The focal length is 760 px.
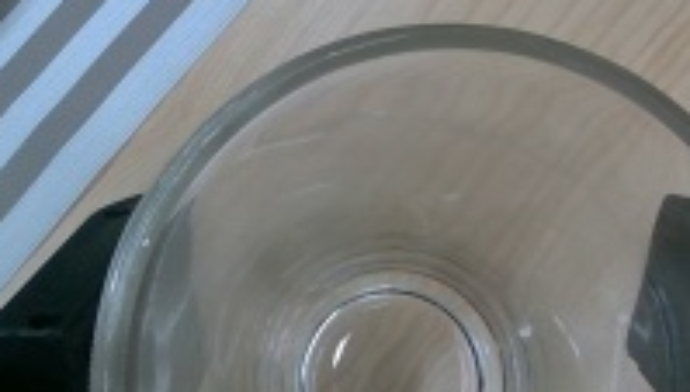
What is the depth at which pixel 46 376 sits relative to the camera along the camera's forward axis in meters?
0.073

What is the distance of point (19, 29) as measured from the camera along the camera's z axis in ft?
0.796

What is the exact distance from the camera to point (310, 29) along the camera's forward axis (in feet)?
0.791

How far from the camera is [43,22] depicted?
0.797 feet

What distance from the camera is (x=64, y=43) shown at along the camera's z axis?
0.791 ft

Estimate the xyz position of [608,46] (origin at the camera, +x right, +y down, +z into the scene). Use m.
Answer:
(0.083, -0.047, 0.238)

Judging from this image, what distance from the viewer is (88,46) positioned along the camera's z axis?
0.241m

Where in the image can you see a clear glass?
[455, 338]

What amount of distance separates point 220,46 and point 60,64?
51mm

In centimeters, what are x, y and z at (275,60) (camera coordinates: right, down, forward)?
(-2.2, -4.2, 23.9)

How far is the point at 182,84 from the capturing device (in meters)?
0.237

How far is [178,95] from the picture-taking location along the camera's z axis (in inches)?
9.31
